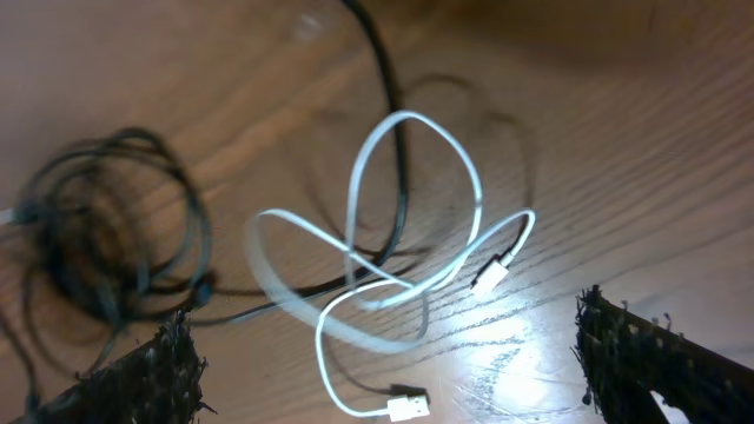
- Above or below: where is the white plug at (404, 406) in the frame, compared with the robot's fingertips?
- Below
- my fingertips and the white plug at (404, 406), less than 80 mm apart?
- Nope
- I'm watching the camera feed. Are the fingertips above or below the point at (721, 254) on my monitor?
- Below
